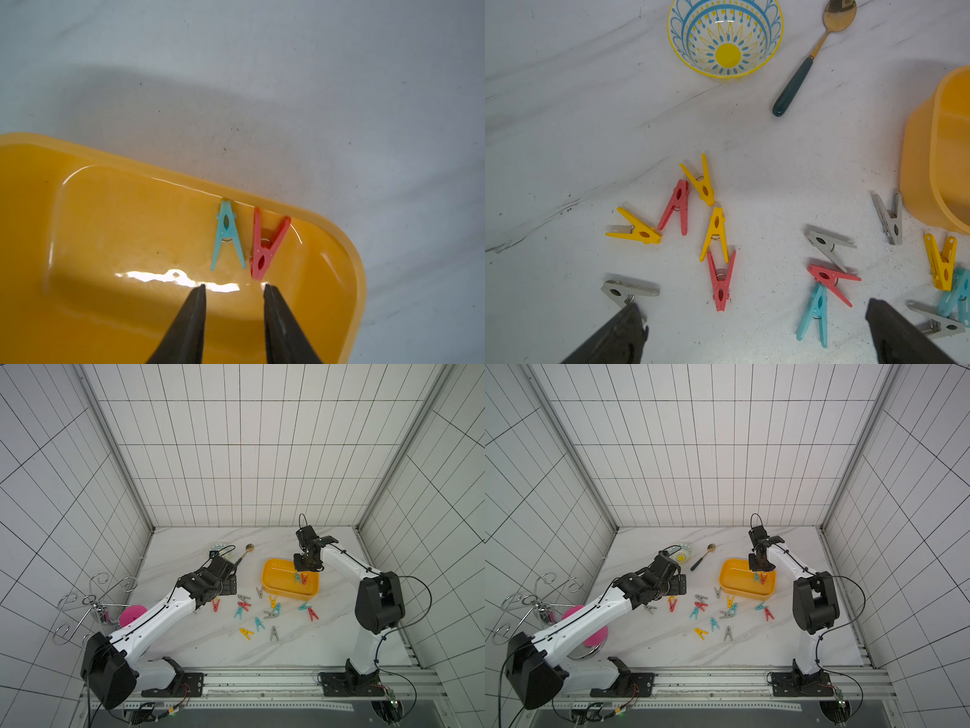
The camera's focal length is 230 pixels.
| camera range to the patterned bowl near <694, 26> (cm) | 27 |
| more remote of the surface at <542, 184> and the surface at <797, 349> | surface at <542, 184> |
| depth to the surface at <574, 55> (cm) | 30 |
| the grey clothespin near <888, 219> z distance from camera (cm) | 24 |
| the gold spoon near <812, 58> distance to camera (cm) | 28 |
